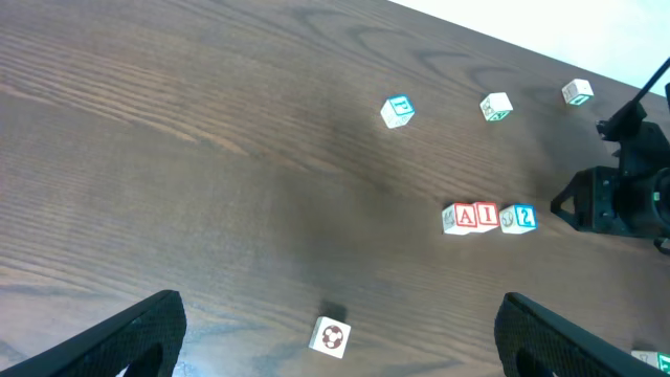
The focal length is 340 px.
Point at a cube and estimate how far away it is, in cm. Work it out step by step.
Position in the image: (496, 105)
Endpoints: (490, 94), (502, 118)
Apparent span = √((502 − 490)² + (118 − 94)²) = 27 px
Actual span ≈ 4.1 cm
Distance = focal length × actual span / apparent span = 340 × 4.1 / 27 = 51.6 cm
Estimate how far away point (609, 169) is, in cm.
33.9
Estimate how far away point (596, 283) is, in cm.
45.3
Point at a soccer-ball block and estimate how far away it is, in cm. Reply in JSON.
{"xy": [578, 92], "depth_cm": 55.2}
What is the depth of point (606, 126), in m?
0.357
